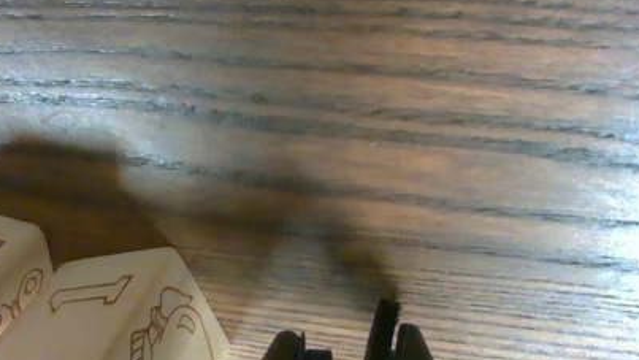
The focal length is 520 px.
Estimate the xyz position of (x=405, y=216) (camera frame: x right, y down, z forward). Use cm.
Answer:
(1.5, 0.6, 8.9)

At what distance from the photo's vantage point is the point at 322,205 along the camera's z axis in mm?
91

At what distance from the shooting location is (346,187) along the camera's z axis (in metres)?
0.09

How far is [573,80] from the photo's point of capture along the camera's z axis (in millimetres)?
72

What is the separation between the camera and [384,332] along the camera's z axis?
0.09m

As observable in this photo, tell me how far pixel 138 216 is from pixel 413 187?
5.3 centimetres

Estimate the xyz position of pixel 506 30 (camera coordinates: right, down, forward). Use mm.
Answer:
(26, -20, 70)

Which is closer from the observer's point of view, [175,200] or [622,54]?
[622,54]

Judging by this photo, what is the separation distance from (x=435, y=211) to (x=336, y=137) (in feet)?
0.07

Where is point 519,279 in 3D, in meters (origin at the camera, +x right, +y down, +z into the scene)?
(0.035, 0.018, 0.092)

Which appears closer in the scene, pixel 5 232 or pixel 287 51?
pixel 287 51

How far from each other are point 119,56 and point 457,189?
0.06 metres

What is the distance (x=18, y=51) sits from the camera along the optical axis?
8.7 centimetres

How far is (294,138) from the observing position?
0.09 m

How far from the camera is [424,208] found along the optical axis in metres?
0.09

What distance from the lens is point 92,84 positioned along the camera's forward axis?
0.09 metres

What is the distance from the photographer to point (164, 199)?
0.10 meters

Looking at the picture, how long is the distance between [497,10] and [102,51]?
2.42 inches

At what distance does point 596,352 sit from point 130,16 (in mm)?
102

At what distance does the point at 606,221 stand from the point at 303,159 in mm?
50

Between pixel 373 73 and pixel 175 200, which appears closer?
pixel 373 73
